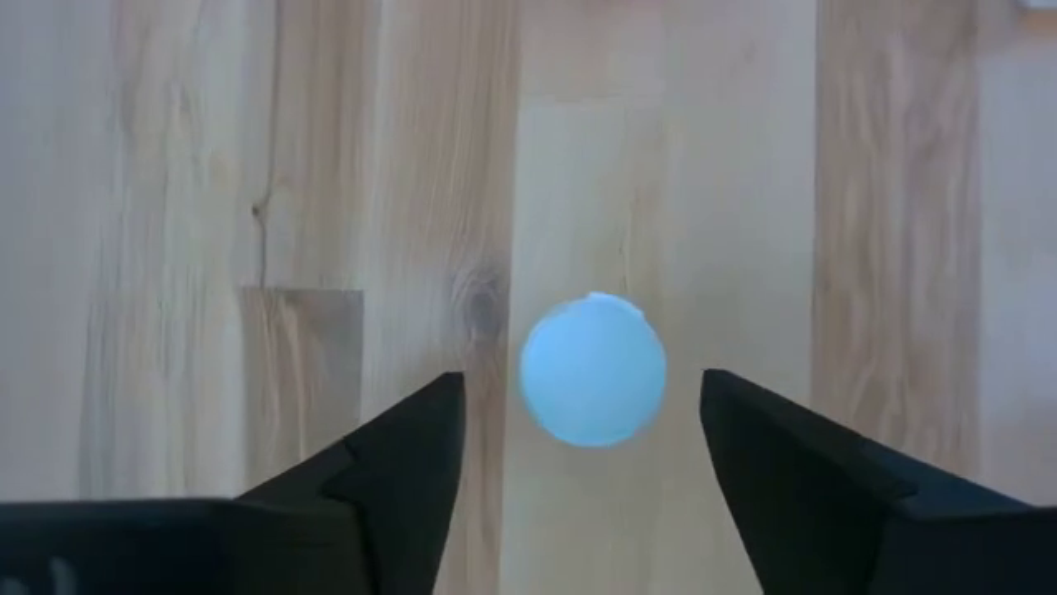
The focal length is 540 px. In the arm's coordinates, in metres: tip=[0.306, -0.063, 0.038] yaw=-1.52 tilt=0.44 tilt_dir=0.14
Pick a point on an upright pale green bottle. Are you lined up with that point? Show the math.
Upright pale green bottle: pixel (593, 371)
Spot straight below the gripper: (583, 395)
Error right in the picture ≈ 0.001 m
Error up in the picture ≈ 0.006 m
Picture right, in the arm's axes = (cos(yaw), sin(yaw)) = (cos(-1.52), sin(-1.52)) = (0.051, -0.999)
Picture up, in the arm's axes = (-sin(yaw), cos(yaw)) = (0.999, 0.051)
Move = error right × picture right + error up × picture up = 0.001 × (0.051, -0.999) + 0.006 × (0.999, 0.051) = (0.006, -0.001) m
Target = tip + move = (0.306, -0.063) + (0.006, -0.001) = (0.312, -0.064) m
Distance to move = √(0.006² + (-0.001)²) = 0.006 m
Lined up (within 0.02 m)? 0.006 < 0.02, so yes
